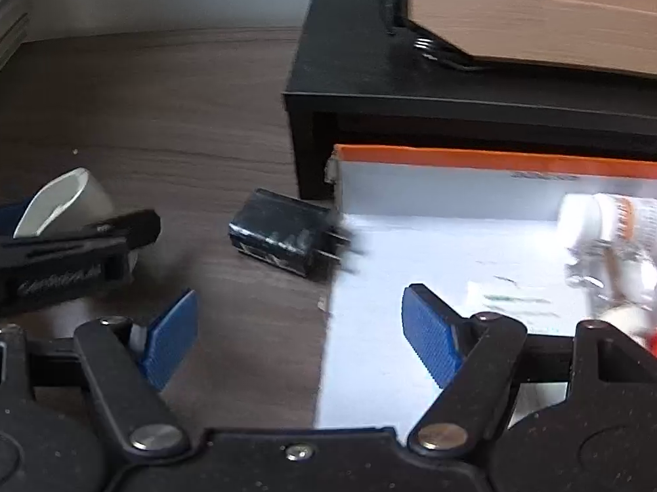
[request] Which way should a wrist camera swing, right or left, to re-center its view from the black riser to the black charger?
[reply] left
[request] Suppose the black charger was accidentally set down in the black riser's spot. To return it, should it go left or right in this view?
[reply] left
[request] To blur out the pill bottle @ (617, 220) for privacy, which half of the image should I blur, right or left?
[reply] right
